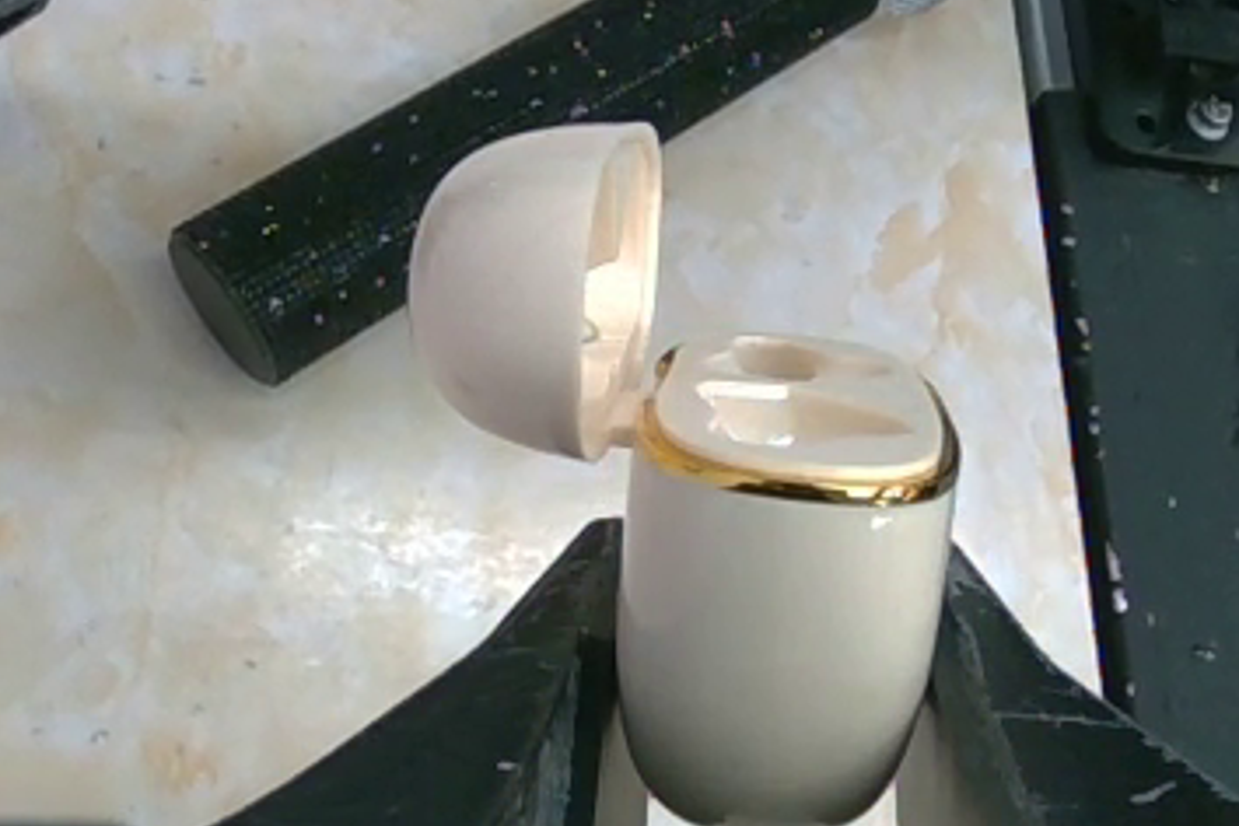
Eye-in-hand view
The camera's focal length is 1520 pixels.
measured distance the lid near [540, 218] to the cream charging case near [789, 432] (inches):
1.3
